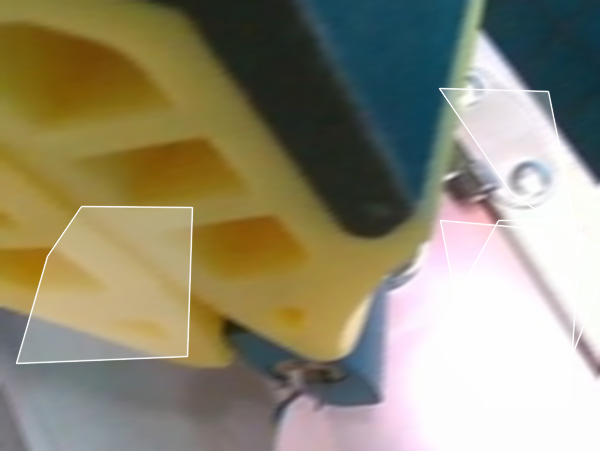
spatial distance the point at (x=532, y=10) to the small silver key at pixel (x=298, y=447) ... 46.2 cm
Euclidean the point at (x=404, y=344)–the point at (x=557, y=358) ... 1.9 cm
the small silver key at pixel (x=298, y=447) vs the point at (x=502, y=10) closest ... the small silver key at pixel (x=298, y=447)
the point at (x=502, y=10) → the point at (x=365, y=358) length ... 46.2 cm
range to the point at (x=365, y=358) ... 9.9 cm
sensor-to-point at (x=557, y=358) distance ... 11.4 cm
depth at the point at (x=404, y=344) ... 11.6 cm
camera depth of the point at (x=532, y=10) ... 51.7 cm
